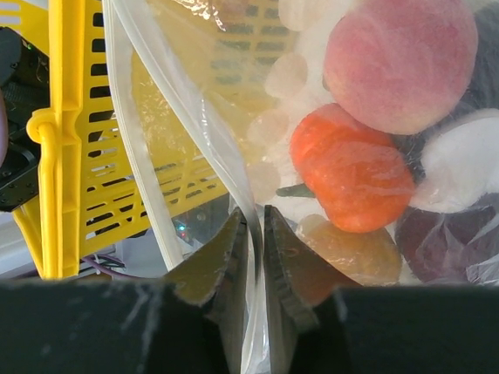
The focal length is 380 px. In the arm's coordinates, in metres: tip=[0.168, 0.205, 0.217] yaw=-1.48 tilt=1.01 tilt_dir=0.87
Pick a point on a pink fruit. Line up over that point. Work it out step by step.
Pink fruit: pixel (400, 55)
Going straight down, the gripper lands at: (371, 173)
Error right in the picture ≈ 0.010 m
Error up in the picture ≈ 0.062 m
Picture right, in the arm's axes = (cos(yaw), sin(yaw)) = (cos(-1.48), sin(-1.48)) = (0.091, -0.996)
Picture up, in the arm's axes = (-sin(yaw), cos(yaw)) = (0.996, 0.091)
Move = error right × picture right + error up × picture up = 0.010 × (0.091, -0.996) + 0.062 × (0.996, 0.091) = (0.063, -0.004) m
Target = tip + move = (0.168, 0.205) + (0.063, -0.004) = (0.231, 0.201) m
Length of the move = √(0.063² + (-0.004)²) = 0.063 m
Already lined up (within 0.02 m)? 0.063 ≥ 0.02, so no
